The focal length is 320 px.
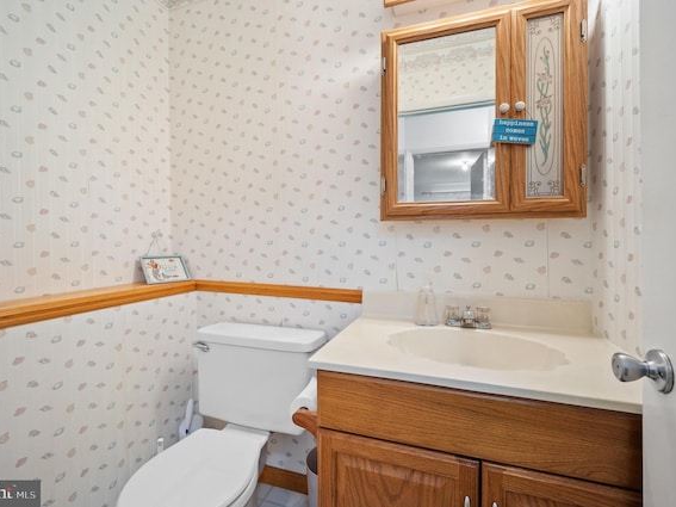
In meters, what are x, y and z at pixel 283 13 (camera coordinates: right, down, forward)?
(-0.25, -1.09, 1.46)

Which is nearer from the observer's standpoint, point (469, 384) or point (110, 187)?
point (469, 384)

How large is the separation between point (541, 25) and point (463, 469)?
1.31 m

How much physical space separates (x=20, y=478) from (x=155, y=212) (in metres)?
1.11

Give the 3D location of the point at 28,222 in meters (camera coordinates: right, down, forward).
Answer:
(-1.10, -0.11, 1.14)

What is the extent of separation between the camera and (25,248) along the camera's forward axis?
113cm

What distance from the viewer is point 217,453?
1.16 metres

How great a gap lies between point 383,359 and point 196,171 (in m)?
1.37

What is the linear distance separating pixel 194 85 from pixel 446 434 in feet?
6.09

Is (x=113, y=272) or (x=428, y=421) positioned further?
(x=113, y=272)

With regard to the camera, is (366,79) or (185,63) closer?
(366,79)

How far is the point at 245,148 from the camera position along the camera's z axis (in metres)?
1.55

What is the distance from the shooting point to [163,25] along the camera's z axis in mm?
1678

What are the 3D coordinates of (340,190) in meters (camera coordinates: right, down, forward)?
(0.01, -0.27, 1.39)

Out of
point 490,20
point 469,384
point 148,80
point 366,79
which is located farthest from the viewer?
point 148,80

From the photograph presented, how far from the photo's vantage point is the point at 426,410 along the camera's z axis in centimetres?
77

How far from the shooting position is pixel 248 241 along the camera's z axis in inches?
61.6

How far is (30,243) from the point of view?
1.15 m

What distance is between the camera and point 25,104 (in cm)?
113

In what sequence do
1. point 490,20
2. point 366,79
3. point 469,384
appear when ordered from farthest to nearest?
point 366,79 > point 490,20 > point 469,384

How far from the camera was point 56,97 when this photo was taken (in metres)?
1.22

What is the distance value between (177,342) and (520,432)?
1.49 meters

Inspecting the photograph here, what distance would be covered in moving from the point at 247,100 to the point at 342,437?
4.82 ft
